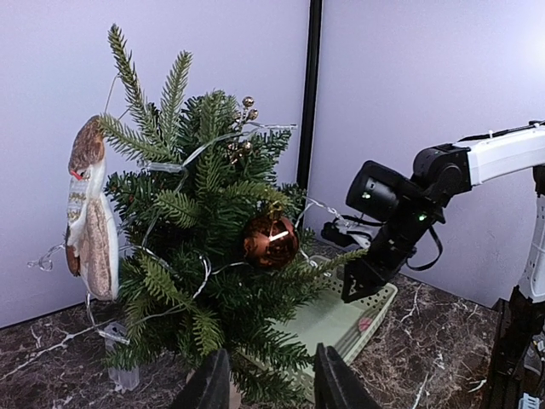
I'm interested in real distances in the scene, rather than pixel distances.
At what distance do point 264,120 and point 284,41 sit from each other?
10.26 inches

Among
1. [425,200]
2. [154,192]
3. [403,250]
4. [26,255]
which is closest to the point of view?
[154,192]

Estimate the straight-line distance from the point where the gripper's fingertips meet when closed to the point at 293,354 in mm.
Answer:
144

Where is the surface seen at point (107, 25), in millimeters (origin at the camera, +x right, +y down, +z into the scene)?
(-310, -354, 443)

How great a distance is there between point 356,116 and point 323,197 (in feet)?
0.977

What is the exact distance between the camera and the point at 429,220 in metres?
0.348

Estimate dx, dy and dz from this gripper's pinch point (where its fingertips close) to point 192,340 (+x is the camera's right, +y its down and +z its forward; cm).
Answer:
(-5.6, 4.5, 10.3)

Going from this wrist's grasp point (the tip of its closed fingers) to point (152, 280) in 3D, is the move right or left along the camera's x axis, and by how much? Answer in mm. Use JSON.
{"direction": "left", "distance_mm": 66}

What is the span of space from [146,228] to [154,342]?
0.406ft

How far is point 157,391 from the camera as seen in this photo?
36.3cm

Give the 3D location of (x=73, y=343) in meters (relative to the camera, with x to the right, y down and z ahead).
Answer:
(-0.349, 0.252, 0.413)

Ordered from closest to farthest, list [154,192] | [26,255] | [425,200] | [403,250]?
1. [154,192]
2. [425,200]
3. [403,250]
4. [26,255]

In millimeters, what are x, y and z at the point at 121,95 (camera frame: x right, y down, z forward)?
(-292, -224, 516)

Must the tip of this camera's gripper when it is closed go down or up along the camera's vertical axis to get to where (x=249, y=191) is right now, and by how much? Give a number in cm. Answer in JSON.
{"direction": "up", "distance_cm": 6.4}

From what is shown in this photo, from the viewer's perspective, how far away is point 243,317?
0.246 metres

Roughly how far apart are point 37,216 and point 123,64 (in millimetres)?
468

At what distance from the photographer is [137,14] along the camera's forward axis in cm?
47.6

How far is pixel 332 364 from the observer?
3.04 inches

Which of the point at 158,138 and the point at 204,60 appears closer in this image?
the point at 158,138

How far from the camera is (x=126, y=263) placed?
0.220 meters

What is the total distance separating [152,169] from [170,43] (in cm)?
49.7

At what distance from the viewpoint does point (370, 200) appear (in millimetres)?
357

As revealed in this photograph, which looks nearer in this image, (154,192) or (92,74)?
(154,192)

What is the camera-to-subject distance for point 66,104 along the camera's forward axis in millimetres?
440

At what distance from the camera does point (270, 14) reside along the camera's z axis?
0.721 meters

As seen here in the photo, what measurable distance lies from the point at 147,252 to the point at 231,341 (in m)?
0.116
